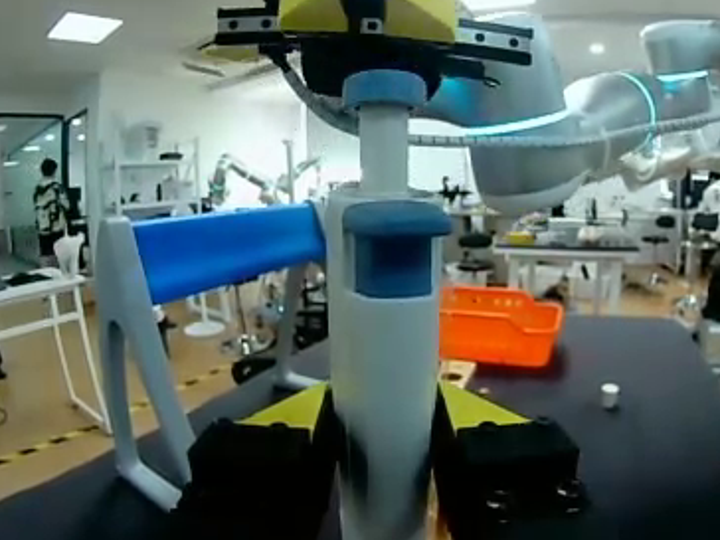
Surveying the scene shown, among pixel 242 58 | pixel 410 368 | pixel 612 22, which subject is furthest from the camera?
pixel 242 58

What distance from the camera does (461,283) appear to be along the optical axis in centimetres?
372.3

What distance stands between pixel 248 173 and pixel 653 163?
258.5 centimetres

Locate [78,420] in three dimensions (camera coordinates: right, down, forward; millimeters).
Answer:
(-1422, 796, 1680)

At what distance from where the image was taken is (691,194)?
3.730m

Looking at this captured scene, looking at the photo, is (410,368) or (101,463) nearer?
(410,368)

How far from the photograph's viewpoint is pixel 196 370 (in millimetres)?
2389

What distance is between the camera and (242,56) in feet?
13.152

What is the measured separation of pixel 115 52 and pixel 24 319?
2.814m

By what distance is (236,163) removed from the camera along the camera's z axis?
2.887 metres

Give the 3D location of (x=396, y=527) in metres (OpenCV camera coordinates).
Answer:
(0.009, 0.074, 0.104)

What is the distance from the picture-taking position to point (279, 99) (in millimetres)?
5946

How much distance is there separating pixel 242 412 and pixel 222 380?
1912mm

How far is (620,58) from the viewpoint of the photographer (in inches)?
145.30

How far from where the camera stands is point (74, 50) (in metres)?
3.098

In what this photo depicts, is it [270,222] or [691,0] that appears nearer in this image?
[270,222]

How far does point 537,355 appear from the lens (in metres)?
0.603

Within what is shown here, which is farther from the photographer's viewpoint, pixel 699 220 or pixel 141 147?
pixel 141 147

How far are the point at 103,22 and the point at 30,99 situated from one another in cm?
256.6

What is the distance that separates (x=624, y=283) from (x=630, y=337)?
381.3 centimetres

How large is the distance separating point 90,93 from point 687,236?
23.366 feet

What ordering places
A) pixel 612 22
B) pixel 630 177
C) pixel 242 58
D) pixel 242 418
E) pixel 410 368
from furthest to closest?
pixel 242 58 > pixel 612 22 > pixel 630 177 > pixel 242 418 > pixel 410 368

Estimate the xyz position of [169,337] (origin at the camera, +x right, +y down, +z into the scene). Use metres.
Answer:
(-1.449, 0.536, 2.947)
